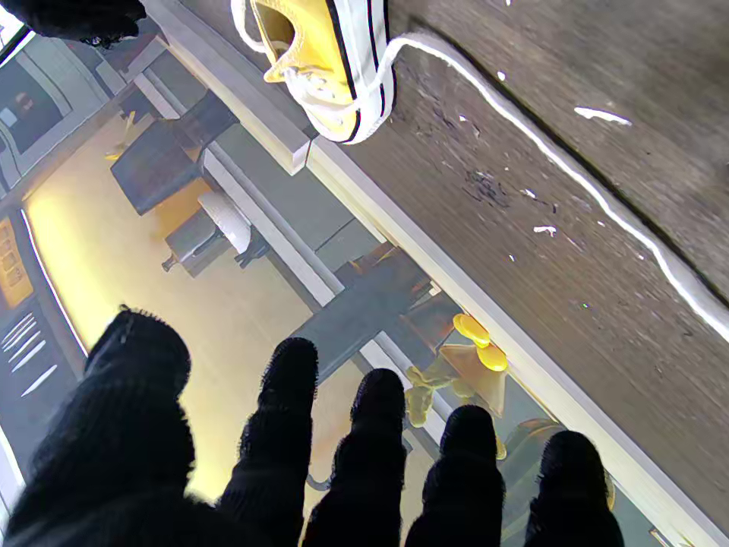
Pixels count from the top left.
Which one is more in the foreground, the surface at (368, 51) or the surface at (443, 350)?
the surface at (368, 51)
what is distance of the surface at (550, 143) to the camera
approximately 21.1 centimetres
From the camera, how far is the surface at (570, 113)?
approximately 18.5 centimetres
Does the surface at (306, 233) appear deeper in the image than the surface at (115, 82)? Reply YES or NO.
NO
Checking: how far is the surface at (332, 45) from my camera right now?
approximately 23.6 centimetres
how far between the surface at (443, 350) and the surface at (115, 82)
approximately 84.2 centimetres
